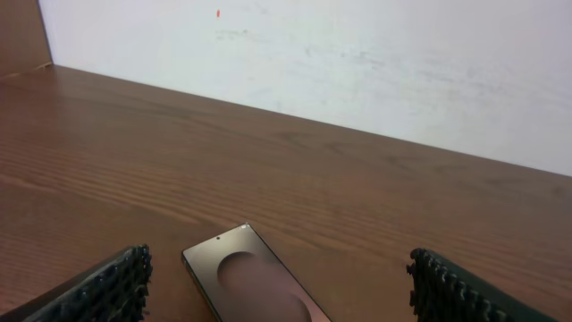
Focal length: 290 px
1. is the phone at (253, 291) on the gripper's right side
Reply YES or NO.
NO
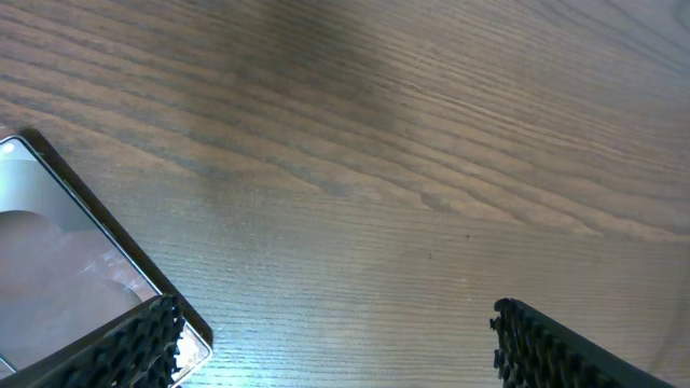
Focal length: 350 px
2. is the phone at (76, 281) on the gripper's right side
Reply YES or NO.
NO
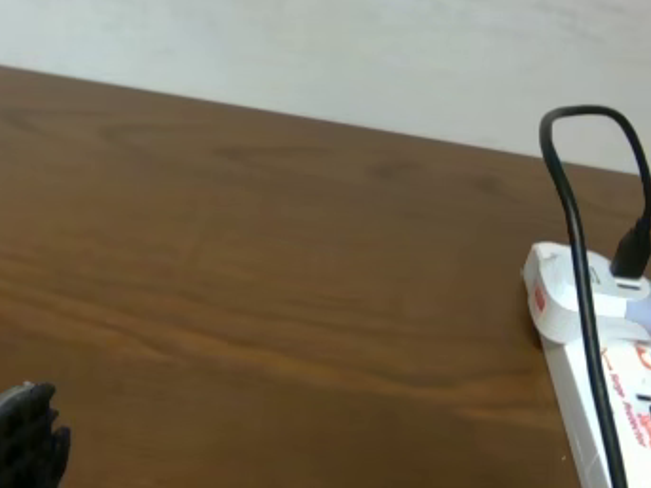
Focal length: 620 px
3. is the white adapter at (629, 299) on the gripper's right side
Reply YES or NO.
YES
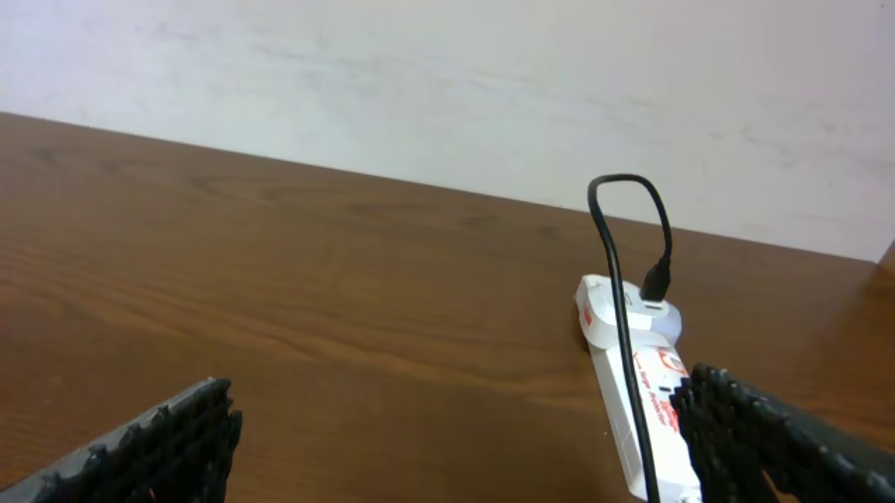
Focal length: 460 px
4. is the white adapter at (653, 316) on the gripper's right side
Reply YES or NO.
YES
